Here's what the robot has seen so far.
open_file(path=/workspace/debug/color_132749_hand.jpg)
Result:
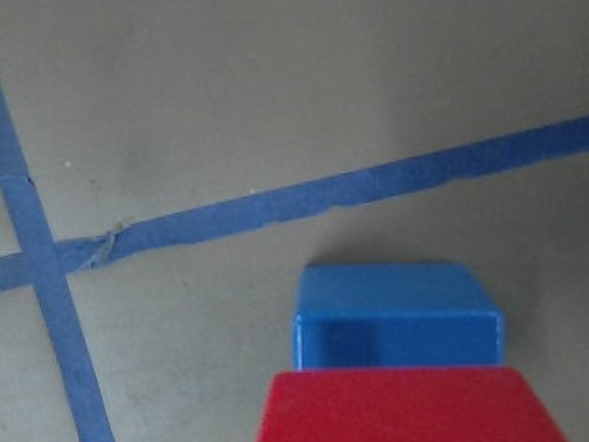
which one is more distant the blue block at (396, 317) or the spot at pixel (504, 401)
The blue block at (396, 317).
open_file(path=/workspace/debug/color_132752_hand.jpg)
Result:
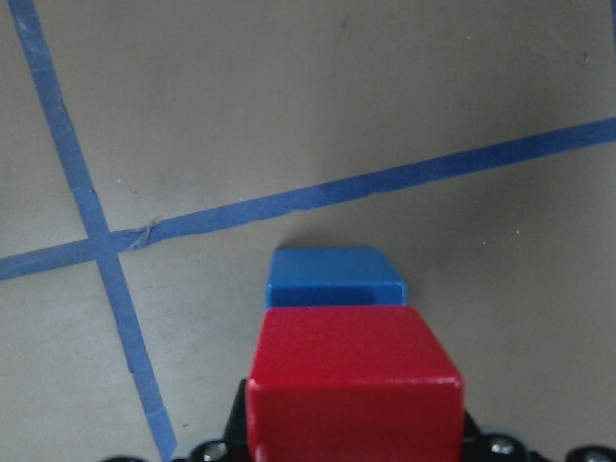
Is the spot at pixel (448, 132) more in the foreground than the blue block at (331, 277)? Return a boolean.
False
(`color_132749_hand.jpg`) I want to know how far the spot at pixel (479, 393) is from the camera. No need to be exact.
0.14m.
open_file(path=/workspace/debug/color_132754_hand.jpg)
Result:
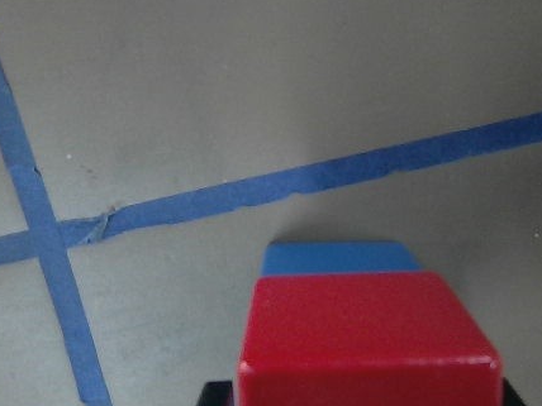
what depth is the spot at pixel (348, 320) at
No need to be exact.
0.13m.
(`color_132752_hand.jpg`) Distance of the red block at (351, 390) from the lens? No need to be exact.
0.11m.
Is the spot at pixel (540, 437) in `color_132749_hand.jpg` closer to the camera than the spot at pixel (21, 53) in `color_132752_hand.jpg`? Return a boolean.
True
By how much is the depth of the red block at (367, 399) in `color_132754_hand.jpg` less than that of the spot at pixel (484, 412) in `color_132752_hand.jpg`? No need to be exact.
0.12m.
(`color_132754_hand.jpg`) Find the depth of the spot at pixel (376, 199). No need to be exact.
0.20m.
